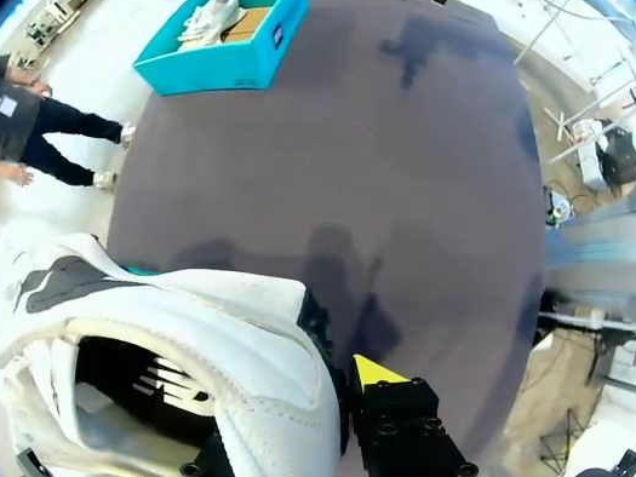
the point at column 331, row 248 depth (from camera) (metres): 0.421
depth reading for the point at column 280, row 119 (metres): 0.455
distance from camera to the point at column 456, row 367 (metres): 0.387
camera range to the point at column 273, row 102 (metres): 0.461
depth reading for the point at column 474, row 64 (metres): 0.471
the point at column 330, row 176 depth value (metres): 0.437
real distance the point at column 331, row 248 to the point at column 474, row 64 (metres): 0.627
